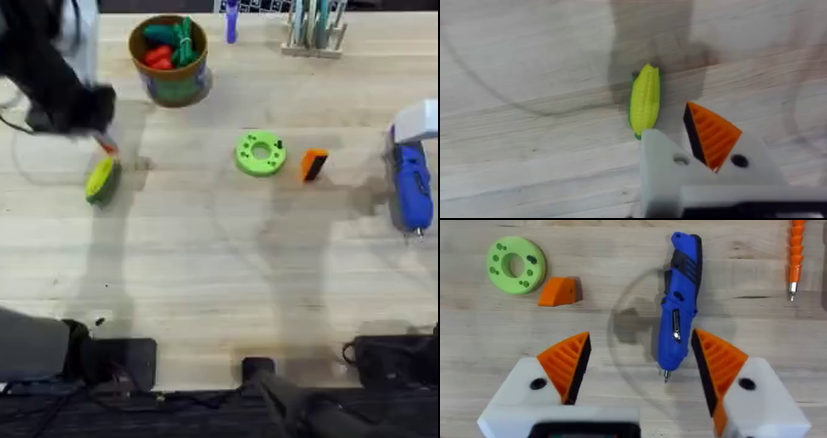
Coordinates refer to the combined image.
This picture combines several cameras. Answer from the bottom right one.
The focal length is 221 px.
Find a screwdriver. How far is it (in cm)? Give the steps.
Pixel: (680, 306)
Edges: (671, 371), (688, 234)
Apparent span = sqrt((688 - 671)**2 + (371 - 234)**2) = 138 px
Actual span ~ 20.1 cm
Depth = focal length * actual span / apparent span = 221 * 20.1 / 138 = 32.2 cm
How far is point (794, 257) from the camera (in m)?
0.327
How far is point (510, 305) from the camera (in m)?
0.375
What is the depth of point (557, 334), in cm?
37.8
